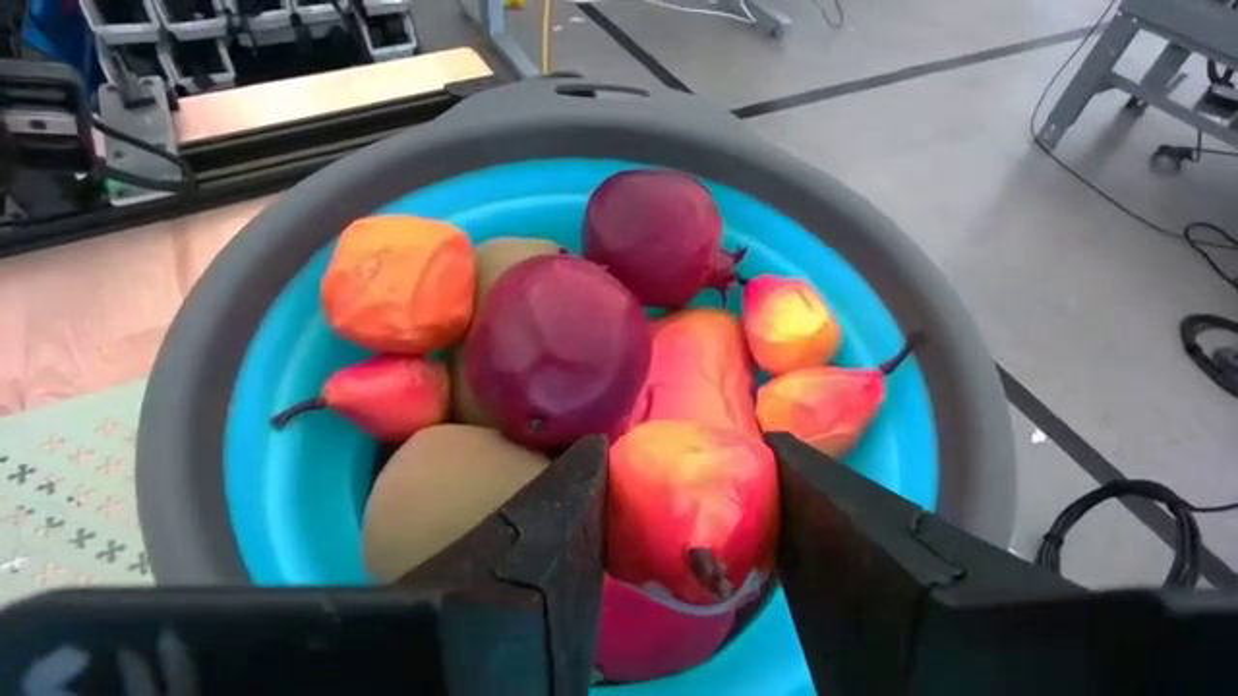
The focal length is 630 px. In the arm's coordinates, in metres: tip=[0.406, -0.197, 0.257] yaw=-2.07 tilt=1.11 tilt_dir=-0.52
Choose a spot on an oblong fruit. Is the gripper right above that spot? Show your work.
Oblong fruit: at (691, 482)
Where the gripper would land: (682, 459)
Gap right in the picture ≈ -0.001 m
Gap up in the picture ≈ -0.014 m
Picture right, in the arm's axes = (cos(yaw), sin(yaw)) = (cos(-2.07), sin(-2.07)) = (-0.479, -0.878)
Picture up, in the arm's axes = (-sin(yaw), cos(yaw)) = (0.878, -0.479)
Move = gap right × picture right + gap up × picture up = -0.001 × (-0.479, -0.878) + (-0.014) × (0.878, -0.479) = (-0.012, 0.008) m
New position = tip + move = (0.406, -0.197) + (-0.012, 0.008) = (0.394, -0.189) m
Length of the move = √((-0.012)² + 0.008²) = 0.014 m
Lined up (within 0.02 m)? 0.014 < 0.02, so yes
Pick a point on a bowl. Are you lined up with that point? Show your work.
Bowl: at (194, 387)
Where the gripper would land: (682, 459)
Gap right in the picture ≈ -0.105 m
Gap up in the picture ≈ 0.027 m
Picture right, in the arm's axes = (cos(yaw), sin(yaw)) = (cos(-2.07), sin(-2.07)) = (-0.479, -0.878)
Picture up, in the arm's axes = (-sin(yaw), cos(yaw)) = (0.878, -0.479)
Move = gap right × picture right + gap up × picture up = -0.105 × (-0.479, -0.878) + 0.027 × (0.878, -0.479) = (0.074, 0.079) m
New position = tip + move = (0.406, -0.197) + (0.074, 0.079) = (0.480, -0.118) m
Length of the move = √(0.074² + 0.079²) = 0.108 m
Lined up (within 0.02 m)? 0.108 ≥ 0.02, so no
